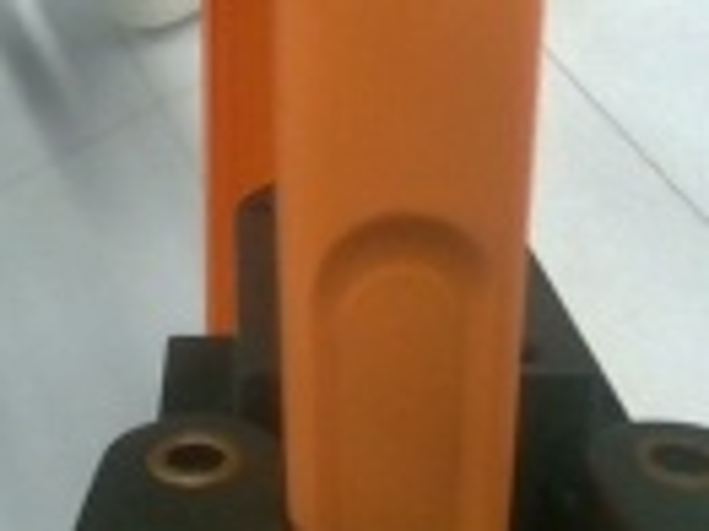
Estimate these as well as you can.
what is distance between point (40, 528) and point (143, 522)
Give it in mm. 201mm
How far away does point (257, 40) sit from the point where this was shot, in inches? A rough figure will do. 6in
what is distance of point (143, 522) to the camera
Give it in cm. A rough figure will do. 7cm
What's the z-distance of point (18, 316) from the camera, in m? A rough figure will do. 0.29m
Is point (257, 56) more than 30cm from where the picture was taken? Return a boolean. false
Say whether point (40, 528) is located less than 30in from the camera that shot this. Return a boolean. true
